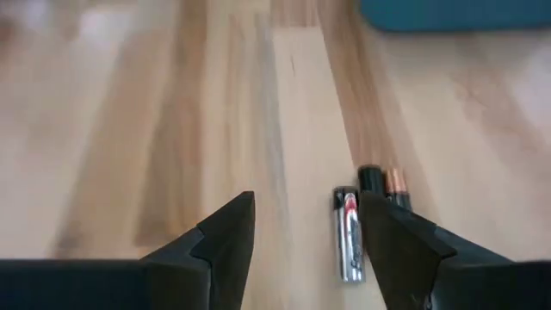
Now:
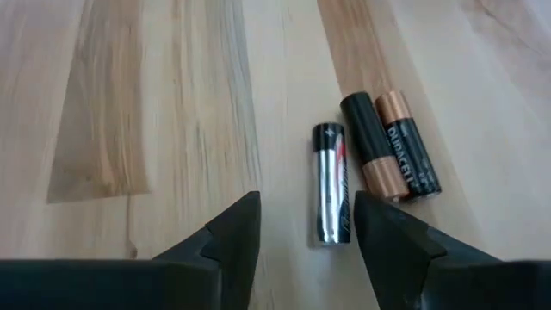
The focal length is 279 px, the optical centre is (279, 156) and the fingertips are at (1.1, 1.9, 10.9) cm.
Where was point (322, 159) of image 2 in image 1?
[341, 215]
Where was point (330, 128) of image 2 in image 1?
[346, 191]
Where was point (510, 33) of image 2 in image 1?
[498, 119]
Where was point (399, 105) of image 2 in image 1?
[398, 180]
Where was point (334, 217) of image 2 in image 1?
[352, 260]
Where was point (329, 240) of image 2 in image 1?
[348, 279]
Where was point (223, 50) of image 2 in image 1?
[263, 133]
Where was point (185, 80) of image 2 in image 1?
[234, 155]
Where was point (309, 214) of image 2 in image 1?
[332, 260]
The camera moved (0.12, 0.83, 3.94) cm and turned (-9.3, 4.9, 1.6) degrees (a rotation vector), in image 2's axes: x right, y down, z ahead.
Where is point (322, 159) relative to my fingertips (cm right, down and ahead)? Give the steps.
Same point in image 1: (341, 215)
Lens distortion: small
With the camera's turn undone = (341, 215) rotated by (9.3, -4.9, -1.6) degrees = (316, 167)
Parallax in y = 167 - 159 = 8 px, too small to triangulate
Depth: about 11.0 cm
Right of the camera = (x - centre x) * depth / focal length = (322 - 279) * 11.0 / 279 = 1.7 cm
Down from the camera = (y - centre y) * depth / focal length = (159 - 156) * 11.0 / 279 = 0.1 cm
From the fingertips = (right, down, depth) - fingertips = (1.7, 0.1, 11.0) - (1.1, 1.9, 10.9) = (0.6, -1.8, 0.1) cm
Between the fingers? maybe
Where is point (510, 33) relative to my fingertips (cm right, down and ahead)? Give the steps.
Same point in image 1: (498, 119)
Lens distortion: small
With the camera's turn undone = (498, 119) rotated by (9.3, -4.9, -1.6) degrees = (467, 70)
Parallax in x = 467 - 510 = -43 px
Pixels from centre = 467 - 279 = 188 px
Depth = (focal length * move right - pixels from centre * move ahead) / parallax = (279 * 0.12 - 188 * 3.94) / (-43) = (33.48 - 740.72) / (-43) = -707.24 / (-43) = 16.4 cm
Right of the camera: about 13.7 cm
Down from the camera: about -7.4 cm
From the fingertips = (right, down, depth) - fingertips = (13.7, -7.4, 16.4) - (1.1, 1.9, 10.9) = (12.6, -9.3, 5.5) cm
Between the fingers? no
